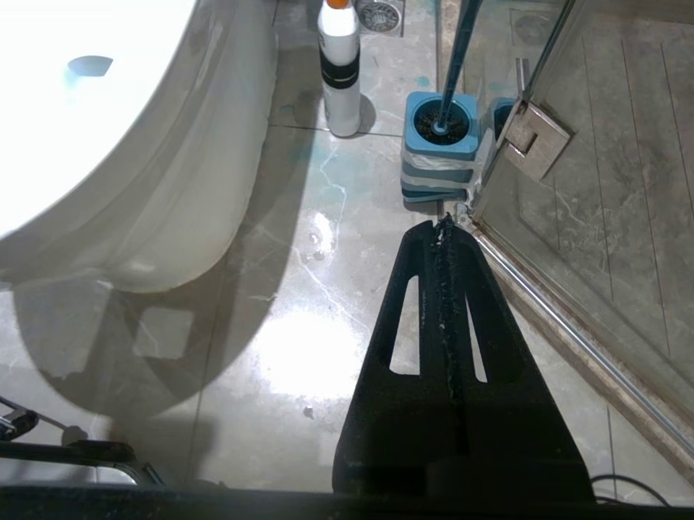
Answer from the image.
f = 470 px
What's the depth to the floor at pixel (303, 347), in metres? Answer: Close to 0.702 metres.
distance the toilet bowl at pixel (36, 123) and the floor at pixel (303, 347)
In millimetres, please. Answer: Somewhere around 431 millimetres.
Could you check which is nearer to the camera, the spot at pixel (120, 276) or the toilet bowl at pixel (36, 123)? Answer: That's the toilet bowl at pixel (36, 123).
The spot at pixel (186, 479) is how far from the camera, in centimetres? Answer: 64.2 centimetres.
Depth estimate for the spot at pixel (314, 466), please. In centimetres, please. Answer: Somewhere near 64.6 centimetres.
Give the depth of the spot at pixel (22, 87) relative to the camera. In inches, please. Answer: The spot at pixel (22, 87) sits about 22.4 inches away.
